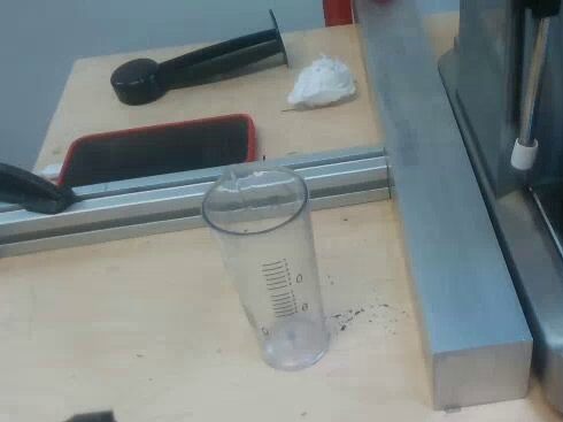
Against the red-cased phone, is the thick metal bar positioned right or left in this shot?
right
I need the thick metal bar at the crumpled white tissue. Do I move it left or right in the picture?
left
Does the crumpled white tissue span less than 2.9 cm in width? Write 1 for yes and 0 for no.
0
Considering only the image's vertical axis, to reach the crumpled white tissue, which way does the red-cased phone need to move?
up
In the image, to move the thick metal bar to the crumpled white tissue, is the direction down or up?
up
